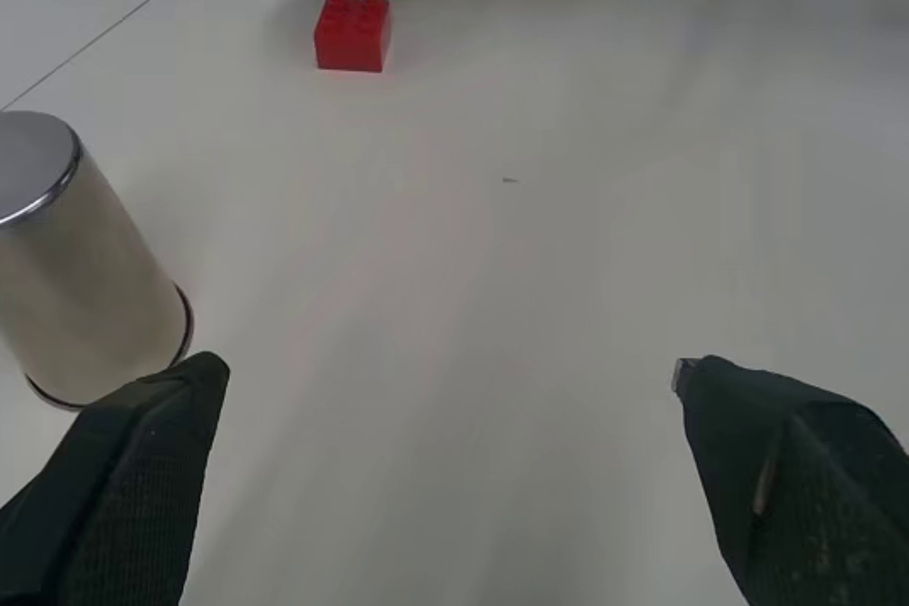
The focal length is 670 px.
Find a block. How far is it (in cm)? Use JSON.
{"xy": [354, 26], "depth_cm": 27.9}
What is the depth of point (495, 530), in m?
0.175
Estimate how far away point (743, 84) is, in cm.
27.5
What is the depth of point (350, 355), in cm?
20.8
